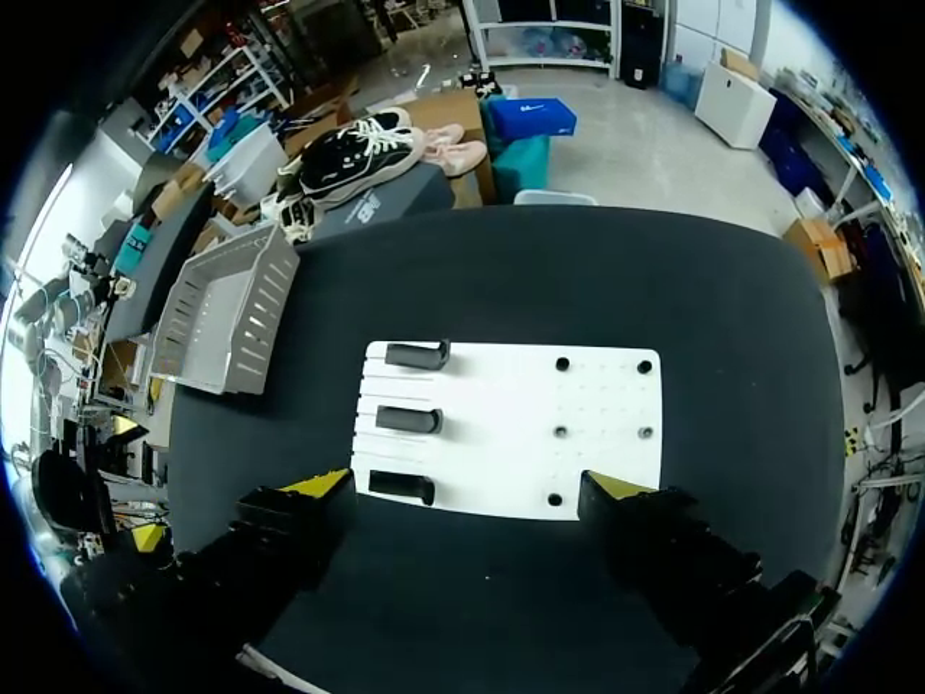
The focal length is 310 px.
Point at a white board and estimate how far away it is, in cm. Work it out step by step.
Pixel: (496, 461)
Edge pixels: (504, 515), (510, 345)
Apparent size = √((510 - 504)² + (515 - 345)²) = 170 px
True size ≈ 15.6 cm
Distance from the camera = focal length · true size / apparent size = 310 · 15.6 / 170 = 28.4 cm
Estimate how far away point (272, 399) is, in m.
0.339
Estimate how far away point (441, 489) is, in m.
0.263
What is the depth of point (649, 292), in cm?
28.0
